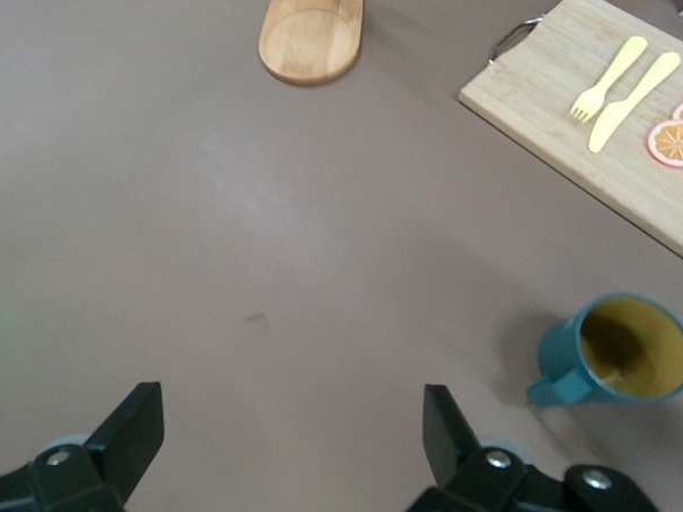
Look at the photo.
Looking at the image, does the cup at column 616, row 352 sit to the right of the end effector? yes
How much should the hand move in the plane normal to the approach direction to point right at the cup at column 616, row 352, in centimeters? right: 28.6 cm, then down: 6.3 cm
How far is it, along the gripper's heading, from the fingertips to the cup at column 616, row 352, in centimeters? 24.3 cm
